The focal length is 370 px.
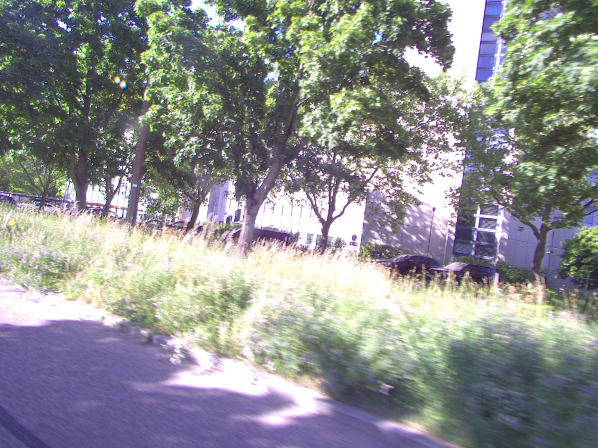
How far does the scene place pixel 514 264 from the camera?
1264 inches

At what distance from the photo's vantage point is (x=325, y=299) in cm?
563

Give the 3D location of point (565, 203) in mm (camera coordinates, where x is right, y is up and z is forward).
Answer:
(8285, 603, 11612)

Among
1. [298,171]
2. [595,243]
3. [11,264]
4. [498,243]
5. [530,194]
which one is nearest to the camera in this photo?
[11,264]

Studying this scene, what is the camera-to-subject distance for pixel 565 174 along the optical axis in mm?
10314

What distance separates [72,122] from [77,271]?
1206 centimetres

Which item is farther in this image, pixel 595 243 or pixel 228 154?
pixel 595 243

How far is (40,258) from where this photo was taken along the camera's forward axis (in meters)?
6.22

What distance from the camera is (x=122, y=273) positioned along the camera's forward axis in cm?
559

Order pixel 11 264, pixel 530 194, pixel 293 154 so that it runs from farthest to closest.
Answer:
pixel 293 154 → pixel 530 194 → pixel 11 264

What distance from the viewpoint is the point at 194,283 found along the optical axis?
5.28 meters

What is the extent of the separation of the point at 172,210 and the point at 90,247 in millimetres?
49110

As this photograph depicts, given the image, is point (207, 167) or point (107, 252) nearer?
point (107, 252)

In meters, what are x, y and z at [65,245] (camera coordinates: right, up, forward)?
(-4.69, -0.42, 7.34)

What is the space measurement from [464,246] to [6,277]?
104 ft

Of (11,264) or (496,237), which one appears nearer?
(11,264)

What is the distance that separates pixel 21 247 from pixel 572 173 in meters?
13.5

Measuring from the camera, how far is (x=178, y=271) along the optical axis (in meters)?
5.31

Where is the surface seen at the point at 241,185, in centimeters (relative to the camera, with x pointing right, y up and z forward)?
(-213, 136, 1366)

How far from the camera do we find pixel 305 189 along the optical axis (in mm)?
12066

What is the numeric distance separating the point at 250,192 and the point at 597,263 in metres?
24.7

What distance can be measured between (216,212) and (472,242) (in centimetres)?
5100

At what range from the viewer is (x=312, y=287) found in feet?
19.7
